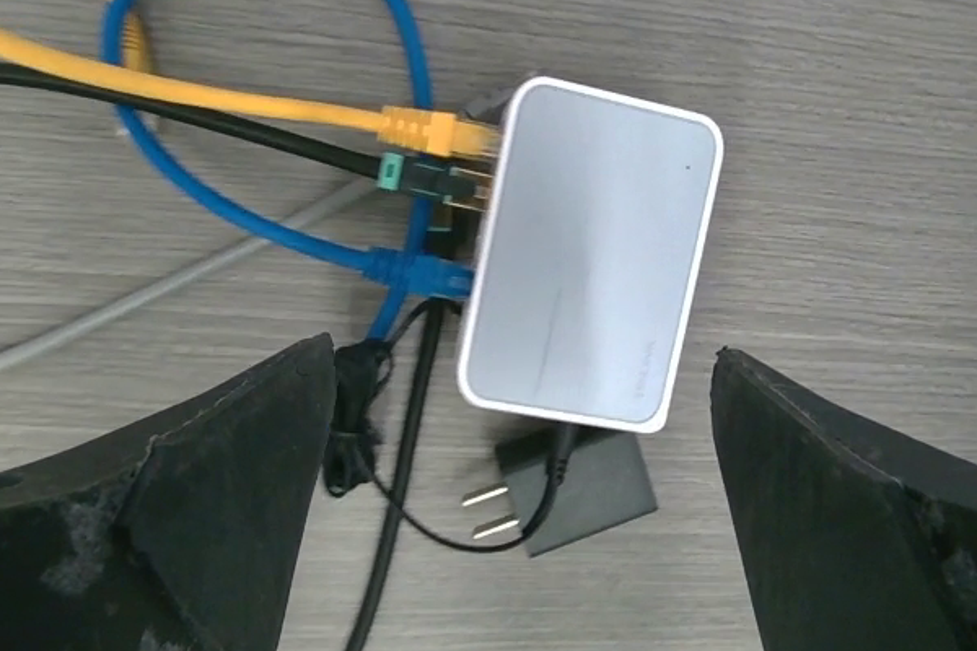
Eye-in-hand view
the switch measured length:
10.4cm
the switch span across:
7.1cm
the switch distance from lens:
22.1cm
